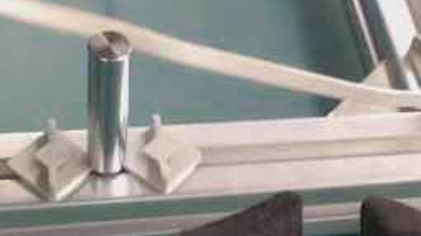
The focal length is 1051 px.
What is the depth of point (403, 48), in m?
0.394
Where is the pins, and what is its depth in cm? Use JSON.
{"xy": [106, 99], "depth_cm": 30.4}
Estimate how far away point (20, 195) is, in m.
0.322
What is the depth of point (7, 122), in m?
0.376
